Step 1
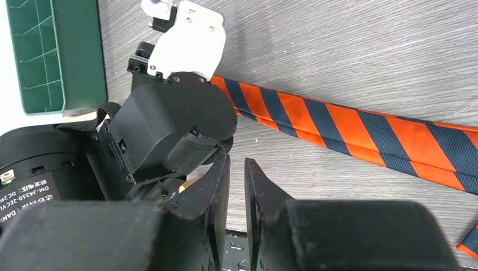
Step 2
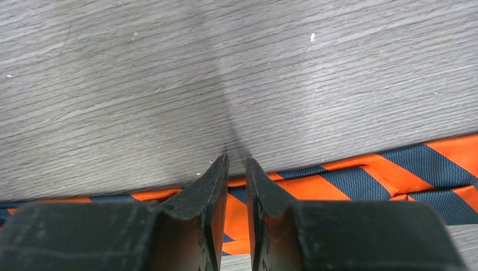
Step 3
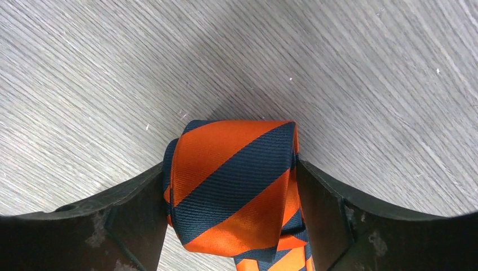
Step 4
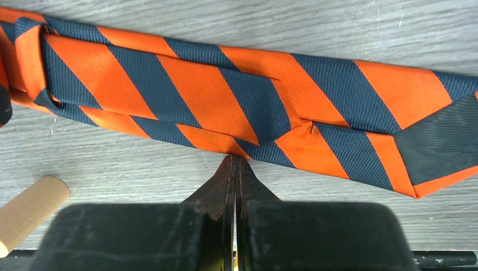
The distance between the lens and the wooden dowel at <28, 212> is 15.6 cm.
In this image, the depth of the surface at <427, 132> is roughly 12.2 cm.
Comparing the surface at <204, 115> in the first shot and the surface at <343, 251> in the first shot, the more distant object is the surface at <204, 115> in the first shot.
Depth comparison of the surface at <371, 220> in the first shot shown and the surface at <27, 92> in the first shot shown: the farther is the surface at <27, 92> in the first shot shown.
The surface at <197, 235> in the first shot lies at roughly 5.4 cm from the camera.
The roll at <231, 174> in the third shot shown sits 10.2 cm from the camera.
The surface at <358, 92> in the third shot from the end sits 14.0 cm from the camera.
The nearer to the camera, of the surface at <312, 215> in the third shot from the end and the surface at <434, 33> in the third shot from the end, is the surface at <312, 215> in the third shot from the end.
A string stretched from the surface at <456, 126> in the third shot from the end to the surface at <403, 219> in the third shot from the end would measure 16.1 cm.
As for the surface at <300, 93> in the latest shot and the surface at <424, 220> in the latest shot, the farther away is the surface at <424, 220> in the latest shot.
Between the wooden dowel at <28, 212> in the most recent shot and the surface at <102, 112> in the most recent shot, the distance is 8.6 cm.
